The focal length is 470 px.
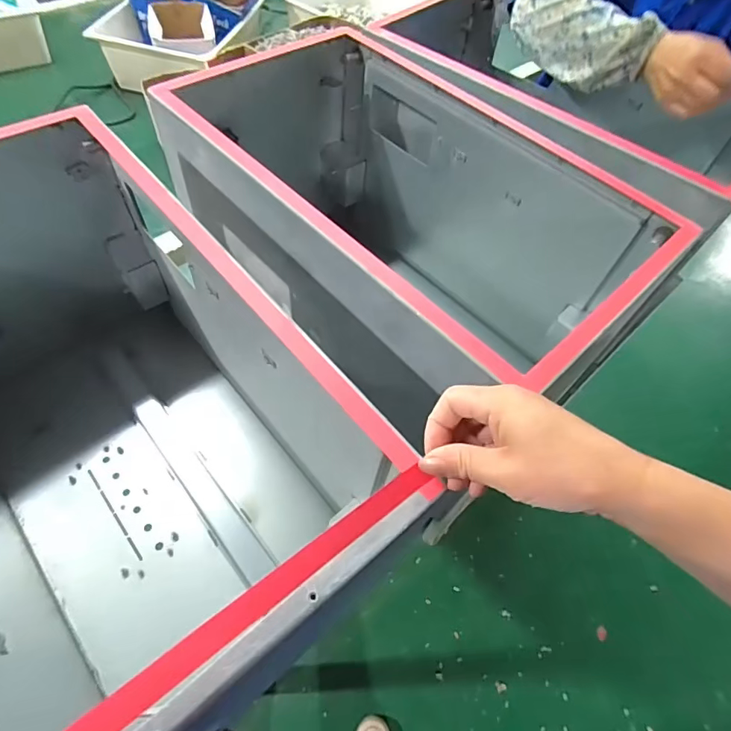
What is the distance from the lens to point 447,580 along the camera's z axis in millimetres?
1235

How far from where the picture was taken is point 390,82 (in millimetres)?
643

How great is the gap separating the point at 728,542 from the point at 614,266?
1.330 feet

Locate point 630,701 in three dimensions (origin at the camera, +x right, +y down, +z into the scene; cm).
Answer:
(63.2, 80.1, 111.4)

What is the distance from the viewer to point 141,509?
1.876 ft

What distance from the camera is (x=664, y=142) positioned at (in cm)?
76.8

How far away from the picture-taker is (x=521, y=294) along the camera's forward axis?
676 mm

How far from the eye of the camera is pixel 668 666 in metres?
1.141

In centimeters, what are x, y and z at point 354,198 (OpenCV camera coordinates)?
(-1.9, -28.8, 80.9)

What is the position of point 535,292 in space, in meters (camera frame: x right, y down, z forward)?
(0.238, -0.103, 0.656)

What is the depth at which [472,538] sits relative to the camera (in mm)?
1293

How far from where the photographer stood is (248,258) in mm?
579

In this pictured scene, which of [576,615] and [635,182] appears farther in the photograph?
[576,615]

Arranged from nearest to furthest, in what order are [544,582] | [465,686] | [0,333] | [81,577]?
[81,577]
[0,333]
[465,686]
[544,582]

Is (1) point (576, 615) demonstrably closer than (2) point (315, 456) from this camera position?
No

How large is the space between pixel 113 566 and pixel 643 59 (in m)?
0.892

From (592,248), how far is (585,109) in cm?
40.6

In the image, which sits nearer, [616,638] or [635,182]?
[635,182]

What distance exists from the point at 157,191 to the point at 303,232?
0.443 feet

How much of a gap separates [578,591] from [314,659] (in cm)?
69.7

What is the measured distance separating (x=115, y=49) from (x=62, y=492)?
3.207ft

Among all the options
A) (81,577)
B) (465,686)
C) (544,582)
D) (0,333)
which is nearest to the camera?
(81,577)

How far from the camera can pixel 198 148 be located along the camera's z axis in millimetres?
515
